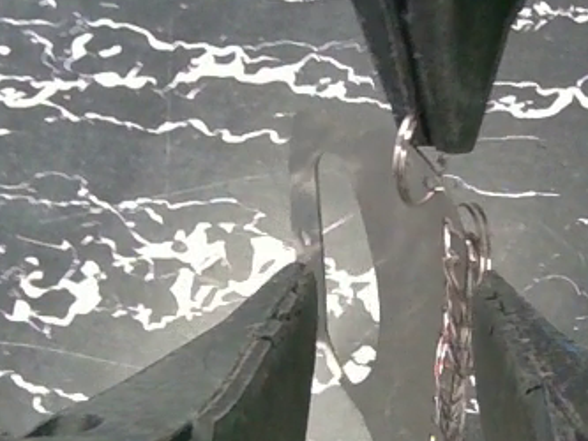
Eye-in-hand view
| point (265, 164) camera depth | 354mm |
| depth reading for point (46, 4) | 455mm |
| point (11, 330) depth (from camera) | 351mm |
| line length point (385, 256) to point (265, 164) | 76mm |
| lens-to-point (578, 392) distance | 82mm |
| deeper object, point (7, 4) vs point (385, 256) | point (7, 4) |
